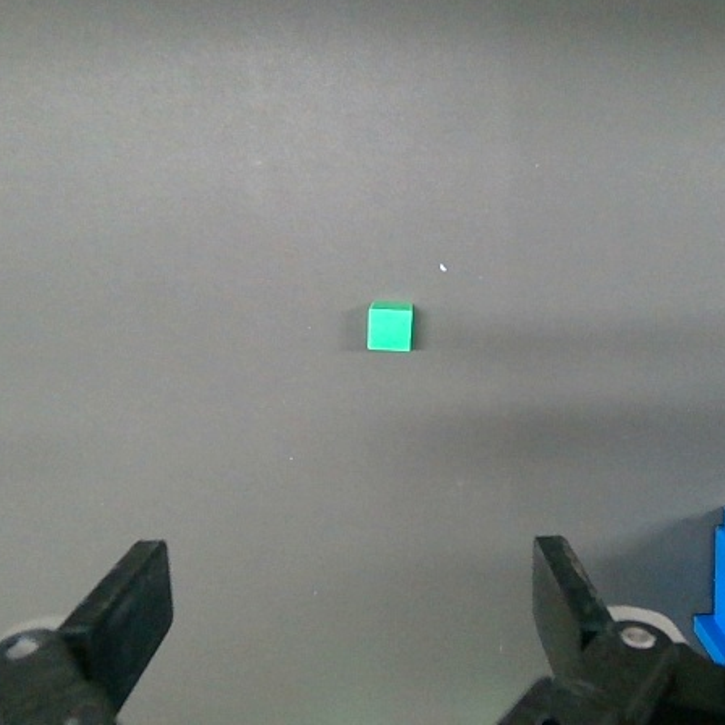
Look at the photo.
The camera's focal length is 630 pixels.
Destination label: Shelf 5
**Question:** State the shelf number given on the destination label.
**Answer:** The destination label says shelf 5.

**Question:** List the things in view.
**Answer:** Green cube, black gripper fingers, part of a blue object

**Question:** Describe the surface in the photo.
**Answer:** It is a plain, matte grey surface with a few tiny specks.

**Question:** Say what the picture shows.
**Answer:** A small green cube sits on a grey surface in front of two black gripper fingers, with part of a blue object at the right edge.

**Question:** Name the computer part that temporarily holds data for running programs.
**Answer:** RAM

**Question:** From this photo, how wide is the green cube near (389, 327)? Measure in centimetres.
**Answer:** 4.0

